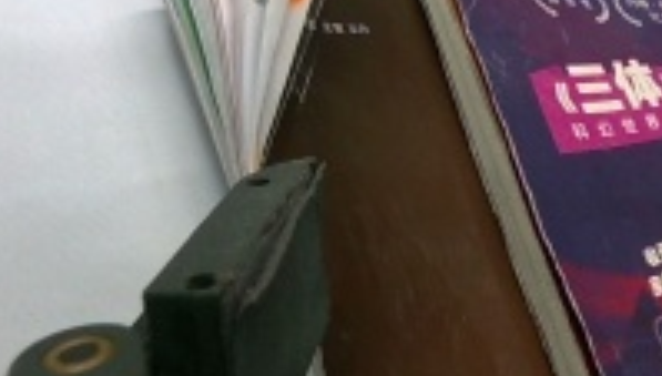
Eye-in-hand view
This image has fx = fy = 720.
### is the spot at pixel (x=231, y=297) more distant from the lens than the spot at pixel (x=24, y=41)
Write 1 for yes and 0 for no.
0

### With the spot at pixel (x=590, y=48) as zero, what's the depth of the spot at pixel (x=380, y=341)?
approximately -2.1 inches

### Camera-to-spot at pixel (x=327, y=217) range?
approximately 6.0 inches

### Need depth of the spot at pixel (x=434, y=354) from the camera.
approximately 5.7 inches

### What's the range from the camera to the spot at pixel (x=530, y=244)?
approximately 6.1 inches

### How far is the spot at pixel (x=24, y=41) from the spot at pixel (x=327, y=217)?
approximately 2.9 inches

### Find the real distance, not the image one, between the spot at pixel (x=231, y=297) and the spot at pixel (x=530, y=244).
approximately 3.9 inches

